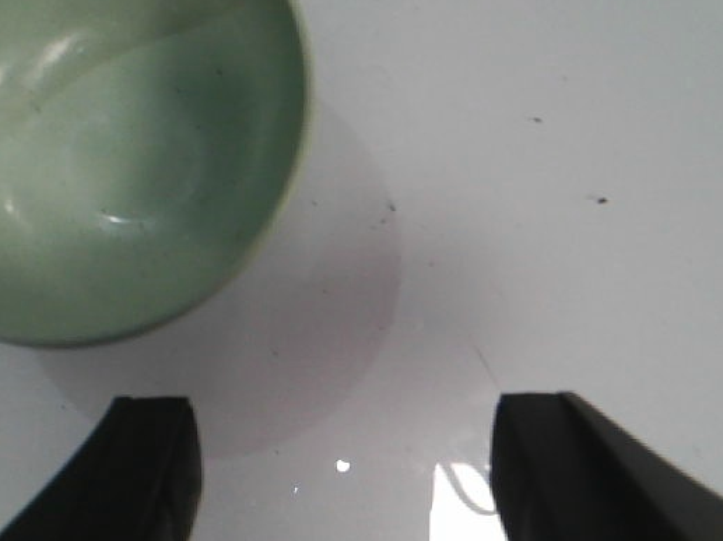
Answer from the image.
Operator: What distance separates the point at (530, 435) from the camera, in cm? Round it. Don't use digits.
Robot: ten centimetres
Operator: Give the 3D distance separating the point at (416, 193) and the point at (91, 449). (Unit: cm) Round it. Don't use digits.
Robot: sixteen centimetres
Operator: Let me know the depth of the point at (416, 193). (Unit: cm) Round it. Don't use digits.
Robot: twenty-four centimetres
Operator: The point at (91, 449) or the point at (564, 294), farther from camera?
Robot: the point at (564, 294)
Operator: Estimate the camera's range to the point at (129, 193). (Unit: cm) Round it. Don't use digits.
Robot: twenty-four centimetres
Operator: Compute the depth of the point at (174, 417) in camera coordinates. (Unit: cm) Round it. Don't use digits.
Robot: ten centimetres
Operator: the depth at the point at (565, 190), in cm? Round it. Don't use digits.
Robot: twenty-four centimetres
